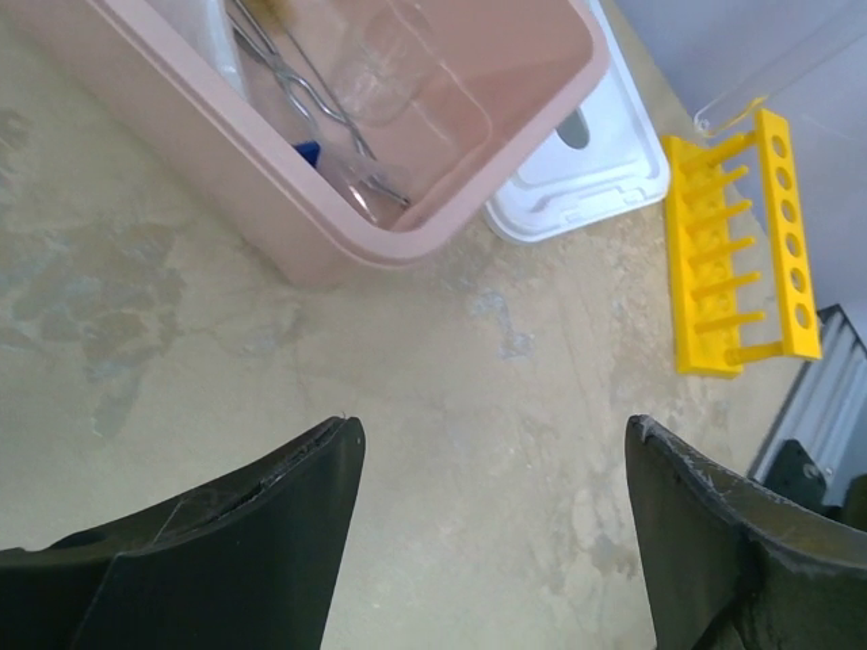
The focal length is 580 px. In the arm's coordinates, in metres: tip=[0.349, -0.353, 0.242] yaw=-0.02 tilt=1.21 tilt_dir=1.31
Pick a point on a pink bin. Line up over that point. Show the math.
Pink bin: at (523, 54)
Going straight down, the gripper lands at: (293, 477)
Gap right in the image ≈ 0.084 m
Gap up in the image ≈ 0.253 m
Image right, in the arm's axes = (cos(yaw), sin(yaw)) = (cos(-0.02), sin(-0.02)) = (1.000, -0.020)
Image up, in the arm's axes = (-sin(yaw), cos(yaw)) = (0.020, 1.000)
Move = gap right × image right + gap up × image up = 0.084 × (1.000, -0.020) + 0.253 × (0.020, 1.000) = (0.089, 0.251) m
Goal = tip + move = (0.349, -0.353) + (0.089, 0.251) = (0.438, -0.102) m
Distance to move = √(0.089² + 0.251²) = 0.266 m
Lined up already (within 0.02 m)? 0.266 ≥ 0.02, so no
